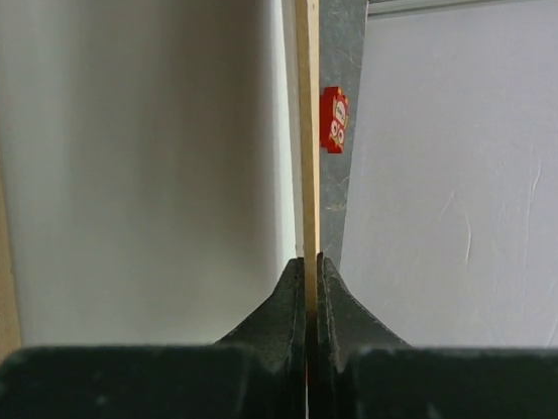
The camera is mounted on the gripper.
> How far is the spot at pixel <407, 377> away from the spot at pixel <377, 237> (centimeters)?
Best guess: 59.9 centimeters.
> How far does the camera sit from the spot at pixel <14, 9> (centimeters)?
Roughly 20.8 centimeters.
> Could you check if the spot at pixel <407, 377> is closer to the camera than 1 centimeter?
No
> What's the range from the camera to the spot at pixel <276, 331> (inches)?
Depth: 3.3 inches.
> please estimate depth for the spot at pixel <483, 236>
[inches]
Roughly 21.7 inches.
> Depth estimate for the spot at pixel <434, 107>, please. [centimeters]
I'd estimate 61.1 centimeters.
